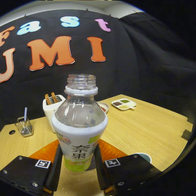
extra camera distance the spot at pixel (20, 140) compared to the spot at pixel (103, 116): 17.5 centimetres
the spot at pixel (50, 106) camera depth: 31.4 centimetres
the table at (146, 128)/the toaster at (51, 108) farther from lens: the table
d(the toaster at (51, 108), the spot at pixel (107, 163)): 31.2 centimetres
